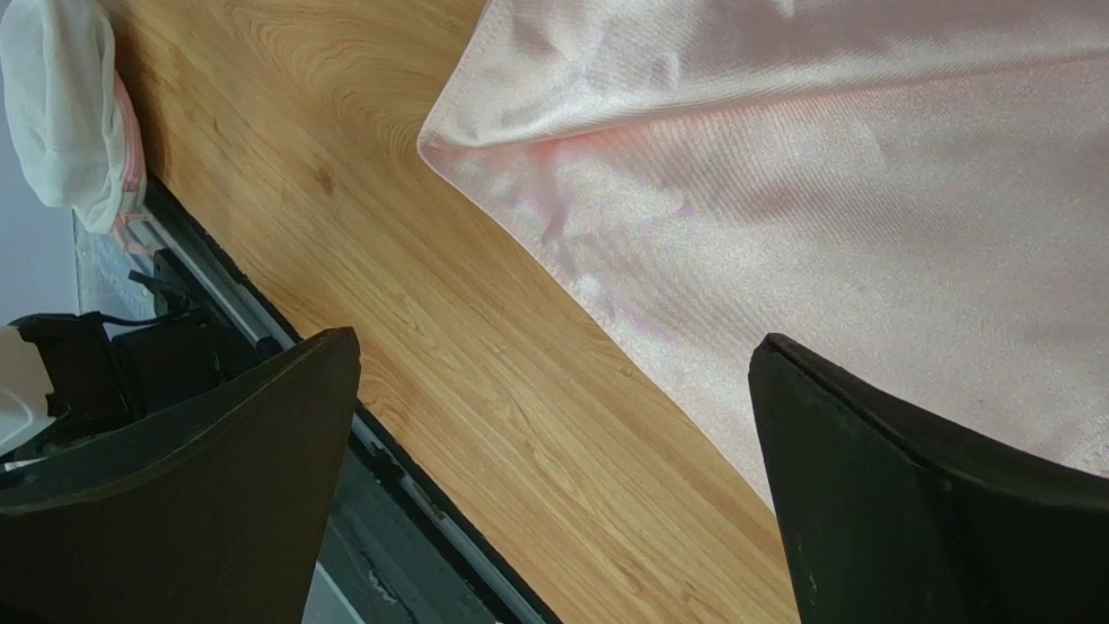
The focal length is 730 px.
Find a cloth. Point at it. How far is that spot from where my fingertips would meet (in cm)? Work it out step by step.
Where the fingertips would meet: pixel (549, 346), depth ≈ 14.9 cm
Cloth: pixel (68, 103), depth ≈ 49.8 cm
Forward = object depth − fingertip depth = 49.8 − 14.9 = 34.9 cm
Right of the fingertips ≈ -33.4 cm
Down from the fingertips ≈ -12.7 cm
Straight-line distance = √(forward² + right² + down²) = √(34.9² + (-33.4)² + (-12.7)²) = 49.9 cm
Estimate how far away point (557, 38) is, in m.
0.272
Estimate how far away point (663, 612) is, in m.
0.303
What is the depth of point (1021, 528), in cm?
6.3
